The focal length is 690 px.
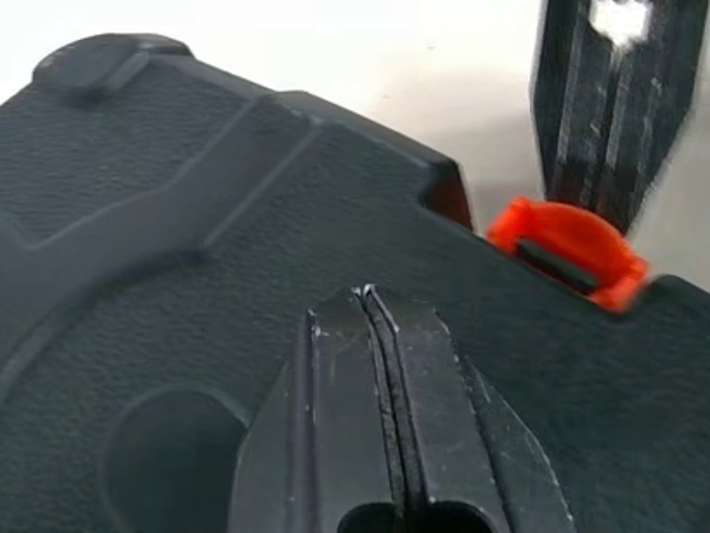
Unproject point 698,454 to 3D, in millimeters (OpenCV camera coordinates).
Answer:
(46, 25, 95)

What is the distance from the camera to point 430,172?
0.128 metres

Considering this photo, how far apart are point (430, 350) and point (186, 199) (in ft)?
0.244

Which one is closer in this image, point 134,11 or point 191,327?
point 191,327

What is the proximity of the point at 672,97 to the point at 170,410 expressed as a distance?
0.356 ft

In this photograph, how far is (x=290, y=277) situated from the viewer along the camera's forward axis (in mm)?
115

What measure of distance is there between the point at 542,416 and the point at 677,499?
0.019 meters

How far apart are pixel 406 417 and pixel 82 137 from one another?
11.3cm

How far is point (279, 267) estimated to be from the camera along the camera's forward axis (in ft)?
0.383

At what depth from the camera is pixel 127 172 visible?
0.140 meters

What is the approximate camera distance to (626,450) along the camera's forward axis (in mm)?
97

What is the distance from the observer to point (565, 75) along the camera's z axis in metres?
0.138

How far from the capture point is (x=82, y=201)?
0.138 metres

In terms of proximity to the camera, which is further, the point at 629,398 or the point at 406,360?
the point at 629,398

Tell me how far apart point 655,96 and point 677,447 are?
7.0 cm

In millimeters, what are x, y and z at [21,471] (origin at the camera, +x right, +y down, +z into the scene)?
(-52, 32, 103)

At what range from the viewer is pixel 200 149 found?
0.459 feet

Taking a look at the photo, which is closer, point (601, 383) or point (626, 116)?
point (601, 383)

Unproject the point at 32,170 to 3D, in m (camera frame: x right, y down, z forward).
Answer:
(-0.071, -0.021, 0.146)

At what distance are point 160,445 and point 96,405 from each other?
14 millimetres

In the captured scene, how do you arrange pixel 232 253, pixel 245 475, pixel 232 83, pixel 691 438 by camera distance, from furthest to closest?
pixel 232 83 → pixel 232 253 → pixel 691 438 → pixel 245 475

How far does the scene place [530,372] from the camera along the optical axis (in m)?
0.100

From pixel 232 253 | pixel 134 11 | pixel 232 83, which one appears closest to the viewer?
pixel 232 253
